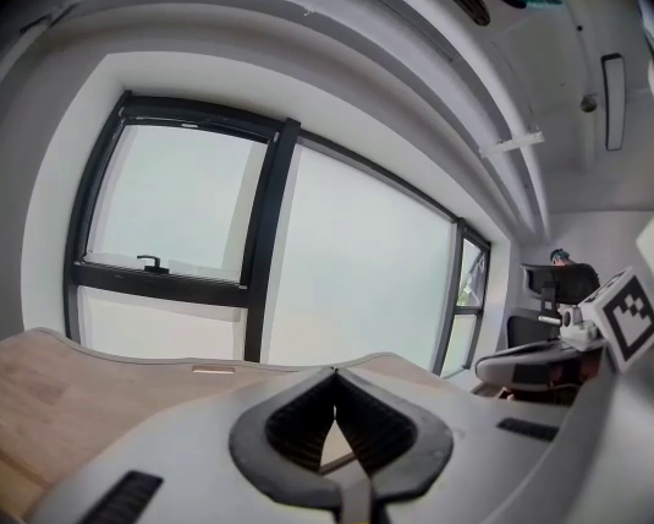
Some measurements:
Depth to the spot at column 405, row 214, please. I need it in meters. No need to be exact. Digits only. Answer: 1.32
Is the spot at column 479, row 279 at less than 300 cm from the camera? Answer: yep
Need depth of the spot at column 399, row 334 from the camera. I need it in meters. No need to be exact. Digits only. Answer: 1.30
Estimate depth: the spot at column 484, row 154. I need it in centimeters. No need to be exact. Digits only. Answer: 93
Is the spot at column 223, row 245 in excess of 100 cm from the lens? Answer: nope
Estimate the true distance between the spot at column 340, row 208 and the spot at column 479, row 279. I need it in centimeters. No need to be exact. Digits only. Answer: 211
